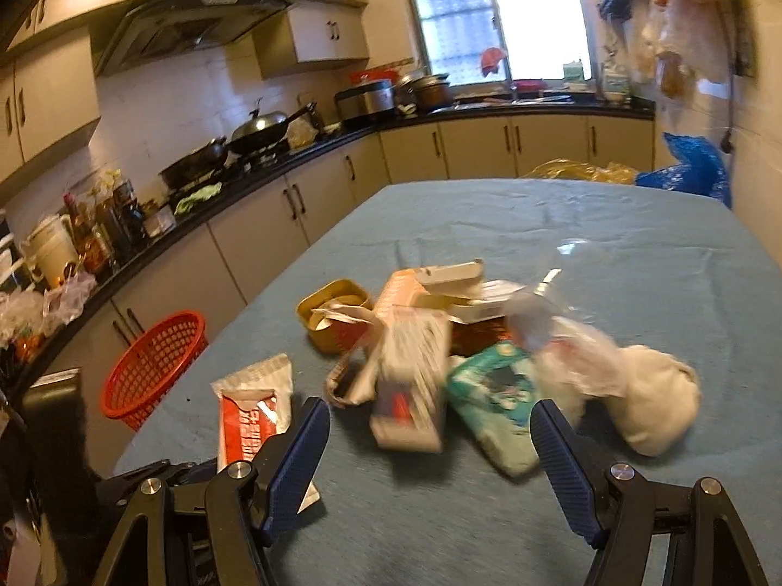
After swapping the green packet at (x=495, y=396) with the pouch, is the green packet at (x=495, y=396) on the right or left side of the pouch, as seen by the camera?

left

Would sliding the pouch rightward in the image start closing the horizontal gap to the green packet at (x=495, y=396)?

yes

